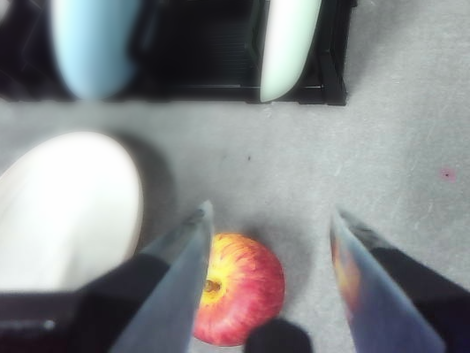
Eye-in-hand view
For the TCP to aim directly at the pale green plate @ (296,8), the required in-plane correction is 1.4 cm to the right and 6.1 cm up.
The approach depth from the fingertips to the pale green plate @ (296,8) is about 11.3 cm.
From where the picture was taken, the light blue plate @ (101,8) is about 27.5 cm away.
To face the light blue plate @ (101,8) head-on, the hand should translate 11.7 cm to the left and 5.7 cm up.
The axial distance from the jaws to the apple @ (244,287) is 7.8 cm.
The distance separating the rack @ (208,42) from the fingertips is 31.3 cm.
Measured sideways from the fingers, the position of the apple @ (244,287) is 1.7 cm to the left.
